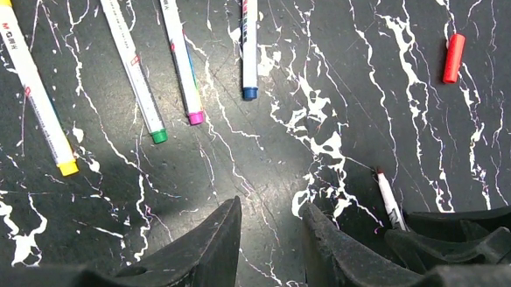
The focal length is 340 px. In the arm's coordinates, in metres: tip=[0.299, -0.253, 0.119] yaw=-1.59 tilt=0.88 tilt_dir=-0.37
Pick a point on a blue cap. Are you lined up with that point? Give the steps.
Blue cap: pixel (249, 92)
Where the gripper would land, going straight down: (217, 183)
Offset right in the image ≈ 0.022 m
Offset up in the image ≈ 0.064 m
Image right, in the arm's axes = (cos(yaw), sin(yaw)) = (cos(-1.59), sin(-1.59)) = (-0.019, -1.000)
Image up, in the arm's axes = (-sin(yaw), cos(yaw)) = (1.000, -0.019)
Move = offset right × image right + offset up × image up = 0.022 × (-0.019, -1.000) + 0.064 × (1.000, -0.019) = (0.064, -0.023) m
Target = tip + move = (0.299, -0.253) + (0.064, -0.023) = (0.363, -0.276) m
Distance to move = √(0.064² + (-0.023)²) = 0.068 m
Lined up (within 0.02 m)? 0.068 ≥ 0.02, so no
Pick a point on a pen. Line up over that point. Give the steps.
Pen: pixel (109, 5)
Where the gripper would land, going straight down: (217, 183)
Offset right in the image ≈ -0.067 m
Offset up in the image ≈ 0.112 m
Image right, in the arm's axes = (cos(yaw), sin(yaw)) = (cos(-1.59), sin(-1.59)) = (-0.019, -1.000)
Image up, in the arm's axes = (-sin(yaw), cos(yaw)) = (1.000, -0.019)
Move = offset right × image right + offset up × image up = -0.067 × (-0.019, -1.000) + 0.112 × (1.000, -0.019) = (0.113, 0.065) m
Target = tip + move = (0.299, -0.253) + (0.113, 0.065) = (0.412, -0.188) m
Distance to move = √(0.113² + 0.065²) = 0.130 m
Already lined up (within 0.02 m)? 0.130 ≥ 0.02, so no
